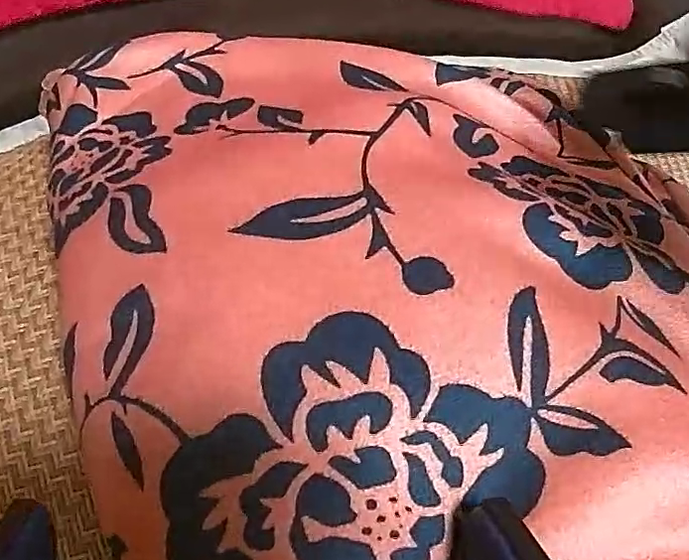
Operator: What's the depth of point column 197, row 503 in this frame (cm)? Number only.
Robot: 11.9
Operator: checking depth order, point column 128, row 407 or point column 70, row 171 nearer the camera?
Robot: point column 128, row 407
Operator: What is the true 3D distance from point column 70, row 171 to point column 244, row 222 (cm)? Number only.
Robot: 8.3
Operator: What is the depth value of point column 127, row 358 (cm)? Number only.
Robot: 14.2
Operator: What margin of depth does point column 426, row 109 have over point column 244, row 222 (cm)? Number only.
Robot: 5.3
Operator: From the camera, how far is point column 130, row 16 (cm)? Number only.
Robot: 36.7
